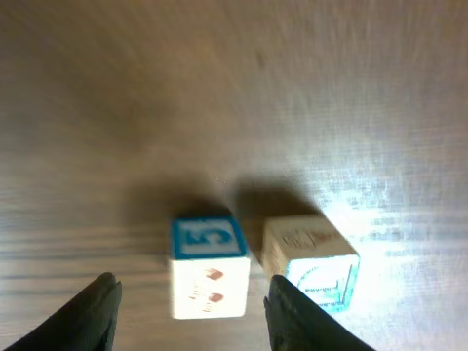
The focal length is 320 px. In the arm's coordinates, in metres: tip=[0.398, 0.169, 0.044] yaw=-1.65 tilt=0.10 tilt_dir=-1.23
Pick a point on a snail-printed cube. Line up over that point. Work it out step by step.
Snail-printed cube: pixel (210, 261)
Where the gripper would land: (185, 239)
Gap right in the image ≈ 0.008 m
Gap up in the image ≈ -0.004 m
Image right, in the arm's axes = (cos(yaw), sin(yaw)) = (cos(-1.65), sin(-1.65)) = (-0.079, -0.997)
Image up, in the arm's axes = (-sin(yaw), cos(yaw)) = (0.997, -0.079)
Move = gap right × image right + gap up × image up = 0.008 × (-0.079, -0.997) + (-0.004) × (0.997, -0.079) = (-0.005, -0.008) m
Target = tip + move = (0.398, 0.169) + (-0.005, -0.008) = (0.393, 0.161) m
Length of the move = √((-0.005)² + (-0.008)²) = 0.009 m
Lined up already (within 0.02 m)? 0.009 < 0.02, so yes
